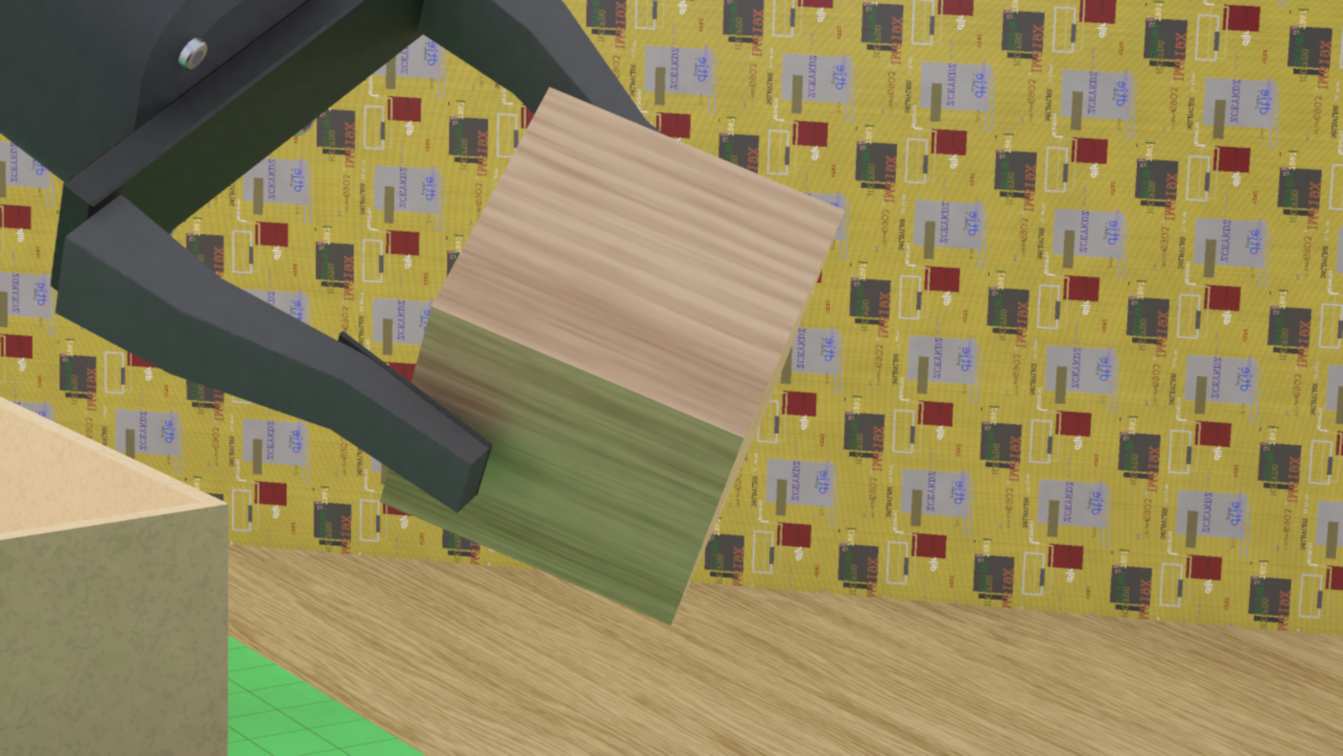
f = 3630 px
Compute the norm of the vector from the block located at <615, 348> to pixel <1326, 433>.
3.94m

Work out how far pixel <805, 630> is from the camera's viewpoint.
4.38m

What's the camera's distance to the block located at <615, 348>?
0.52m

How far from the camera would you say pixel <35, 409> is?
4.66m

Depth to pixel <103, 646>, please.
1.02m

In three-dimensional space, how far apart are pixel <1134, 135> and pixel <805, 630>?
0.71m

Say the depth of pixel <1134, 135>.
4.33m

How far into the scene is pixel <39, 407>, counting from the camera?
4.66m

